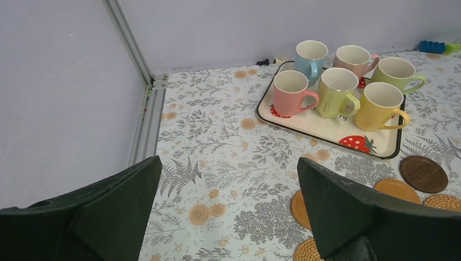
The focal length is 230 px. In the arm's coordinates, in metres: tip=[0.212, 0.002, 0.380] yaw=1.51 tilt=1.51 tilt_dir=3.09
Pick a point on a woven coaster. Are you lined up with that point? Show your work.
Woven coaster: pixel (307, 250)
Spot straight below the gripper: (246, 257)
Gap right in the picture ≈ 0.118 m
Gap up in the picture ≈ 0.011 m
Picture right, in the arm's axes = (cos(yaw), sin(yaw)) = (cos(1.51), sin(1.51)) = (0.061, 0.998)
Picture up, in the arm's axes = (-sin(yaw), cos(yaw)) = (-0.998, 0.061)
Move = gap right × picture right + gap up × picture up = 0.118 × (0.061, 0.998) + 0.011 × (-0.998, 0.061) = (-0.004, 0.118) m
New position = tip + move = (0.212, 0.002) + (-0.004, 0.118) = (0.208, 0.120) m
Length of the move = √((-0.004)² + 0.118²) = 0.118 m
Lined up (within 0.02 m)? 0.118 ≥ 0.02, so no
